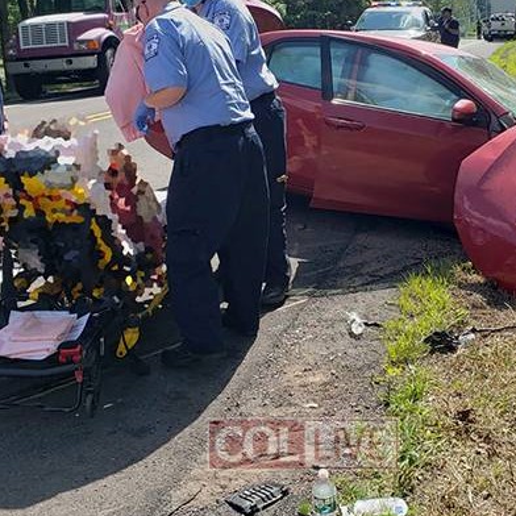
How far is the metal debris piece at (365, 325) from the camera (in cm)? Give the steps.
Opposite edges: (346, 313), (383, 327)
Physical size ≈ 24.3 cm
Size in the image = √((383 − 346)² + (327 − 313)²) = 40 px
Focal length ≈ 750 px
Depth = focal length × physical size / size in the image = 750 × 24.3 / 40 = 455.6 cm
